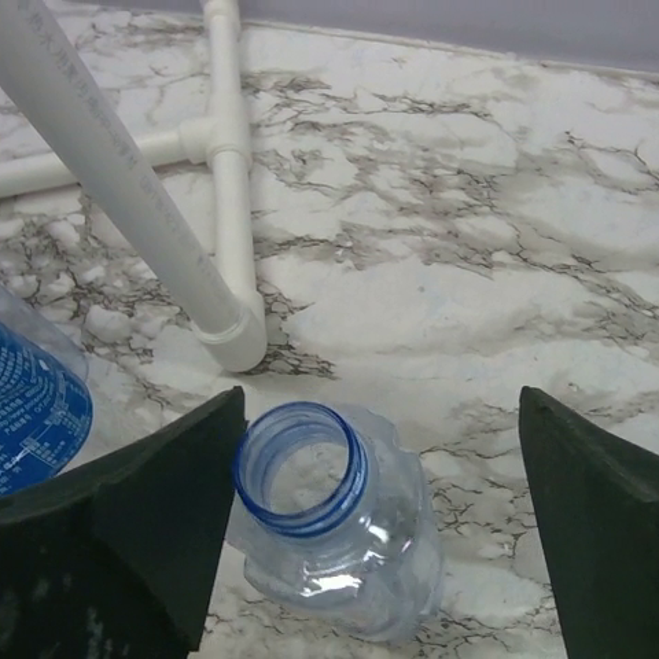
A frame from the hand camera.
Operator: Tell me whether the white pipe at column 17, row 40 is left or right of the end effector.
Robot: I'm going with left.
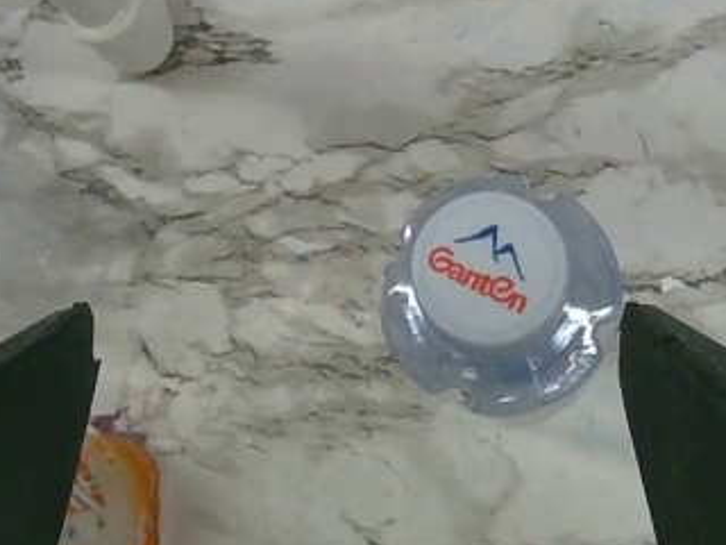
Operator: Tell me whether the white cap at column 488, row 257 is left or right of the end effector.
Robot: I'm going with right.
